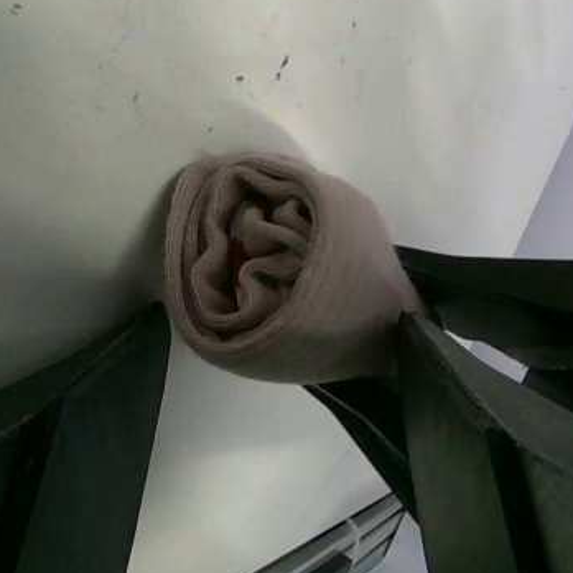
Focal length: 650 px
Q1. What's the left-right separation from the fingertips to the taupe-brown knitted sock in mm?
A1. right by 3 millimeters

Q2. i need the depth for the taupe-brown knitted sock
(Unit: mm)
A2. 129 millimeters

